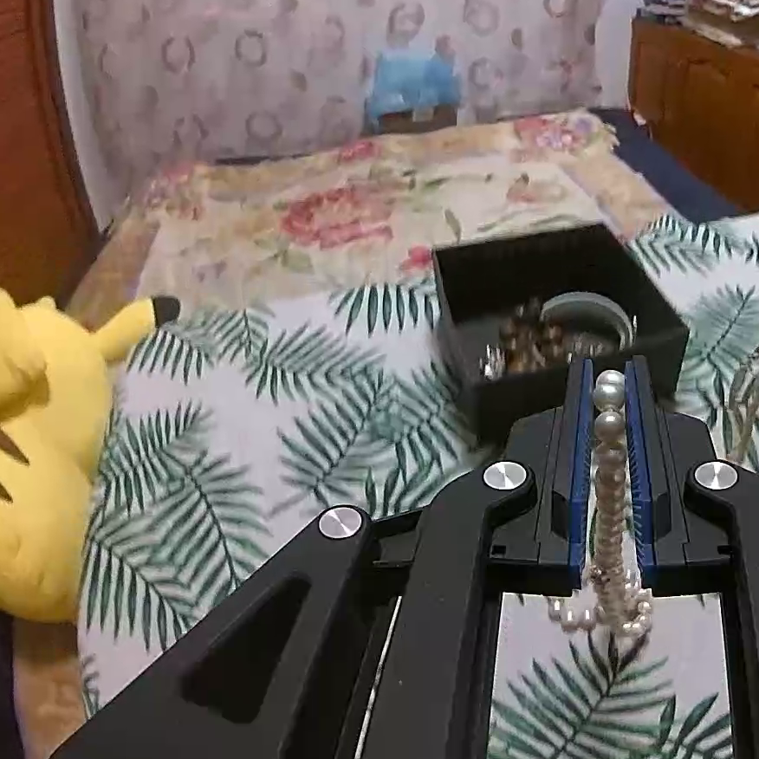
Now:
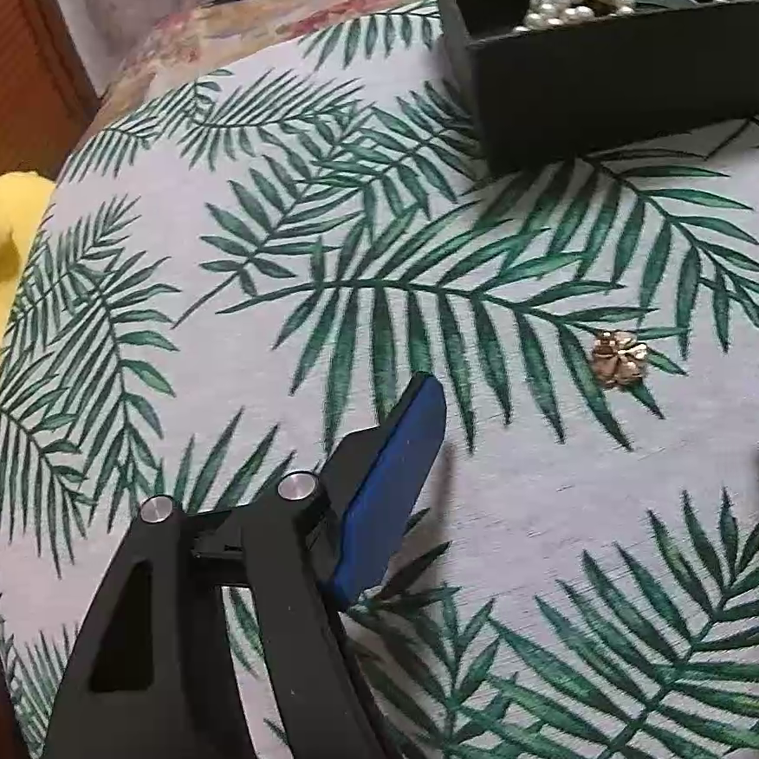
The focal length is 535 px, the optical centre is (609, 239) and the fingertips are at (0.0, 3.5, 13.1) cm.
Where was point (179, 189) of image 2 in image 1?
[250, 412]
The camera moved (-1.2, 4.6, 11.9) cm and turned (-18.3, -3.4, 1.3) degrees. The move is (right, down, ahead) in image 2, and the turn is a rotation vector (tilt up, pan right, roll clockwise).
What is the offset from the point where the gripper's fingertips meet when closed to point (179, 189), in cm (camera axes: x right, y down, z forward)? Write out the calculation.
In image 1: (250, 412)
Lens distortion: too large to triangulate
Estimated depth ~ 18.6 cm
Right of the camera ~ -19.8 cm
Down from the camera ~ -2.3 cm
Offset = (right, down, depth) - fingertips = (-19.8, -2.3, 18.6) - (0.0, 3.5, 13.1) = (-19.8, -5.8, 5.5) cm
Would the fingertips close on that exact spot? no
